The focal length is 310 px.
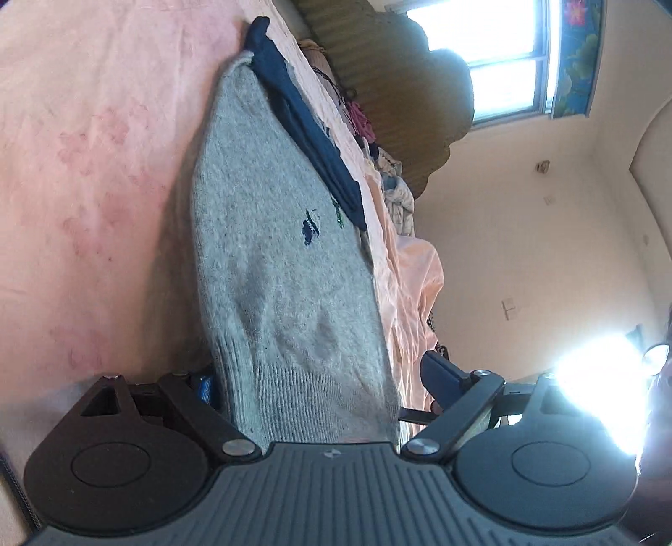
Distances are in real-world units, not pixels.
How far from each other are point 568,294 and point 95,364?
2.923 metres

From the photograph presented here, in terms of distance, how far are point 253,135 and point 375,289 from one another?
397 mm

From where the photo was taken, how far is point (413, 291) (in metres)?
1.030

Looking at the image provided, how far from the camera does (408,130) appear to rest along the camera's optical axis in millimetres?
1877

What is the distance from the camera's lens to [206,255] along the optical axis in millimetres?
152

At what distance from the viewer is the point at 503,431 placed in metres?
0.061

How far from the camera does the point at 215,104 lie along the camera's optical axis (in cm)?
20.4

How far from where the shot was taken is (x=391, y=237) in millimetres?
942

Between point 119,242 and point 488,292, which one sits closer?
point 119,242

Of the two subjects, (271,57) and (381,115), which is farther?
(381,115)

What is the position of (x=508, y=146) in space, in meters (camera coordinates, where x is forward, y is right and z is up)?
(2.118, 1.456, 1.103)

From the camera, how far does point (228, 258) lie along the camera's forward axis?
17.6 centimetres

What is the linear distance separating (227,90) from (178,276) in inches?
6.93

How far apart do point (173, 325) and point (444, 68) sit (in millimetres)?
1930

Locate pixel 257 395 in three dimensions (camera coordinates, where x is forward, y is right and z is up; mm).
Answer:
(149, -37, -57)

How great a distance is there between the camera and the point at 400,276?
949 millimetres

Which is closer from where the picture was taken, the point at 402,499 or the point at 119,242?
the point at 402,499

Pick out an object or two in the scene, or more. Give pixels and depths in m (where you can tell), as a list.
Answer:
- grey knitted sweater (285, 269): 0.255 m
- headboard (402, 84): 1.528 m
- bright window (499, 55)
